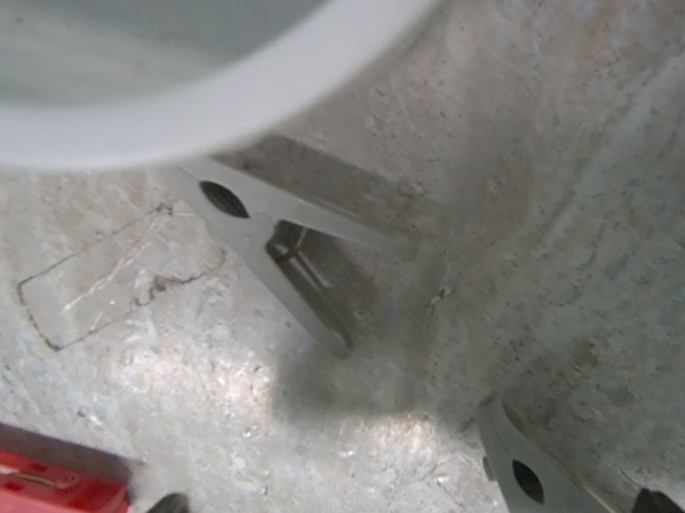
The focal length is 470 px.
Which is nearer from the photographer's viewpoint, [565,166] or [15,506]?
[565,166]

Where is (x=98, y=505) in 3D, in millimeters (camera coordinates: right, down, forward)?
(-60, 58, 126)

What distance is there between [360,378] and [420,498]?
0.114ft

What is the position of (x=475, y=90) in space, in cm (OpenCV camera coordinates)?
(3.0, -3.4, 9.9)

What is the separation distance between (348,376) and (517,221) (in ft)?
0.18

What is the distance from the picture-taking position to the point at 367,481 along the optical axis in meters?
0.12

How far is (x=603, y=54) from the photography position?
93mm

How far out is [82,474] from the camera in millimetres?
134

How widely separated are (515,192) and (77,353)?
116 mm

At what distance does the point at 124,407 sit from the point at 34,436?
0.090ft

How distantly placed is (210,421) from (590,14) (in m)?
0.13

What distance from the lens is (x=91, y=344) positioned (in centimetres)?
12.8

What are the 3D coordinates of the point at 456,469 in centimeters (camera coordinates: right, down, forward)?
(3.0, 5.1, 11.7)

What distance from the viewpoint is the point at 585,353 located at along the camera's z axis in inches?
4.15

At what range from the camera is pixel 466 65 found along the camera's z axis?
99 millimetres

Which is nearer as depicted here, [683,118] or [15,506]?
[683,118]

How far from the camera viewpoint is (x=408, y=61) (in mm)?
101

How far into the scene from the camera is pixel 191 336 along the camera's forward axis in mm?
123

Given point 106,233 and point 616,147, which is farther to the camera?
point 106,233

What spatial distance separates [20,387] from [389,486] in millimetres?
100

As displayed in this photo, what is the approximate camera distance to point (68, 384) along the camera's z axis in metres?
0.13
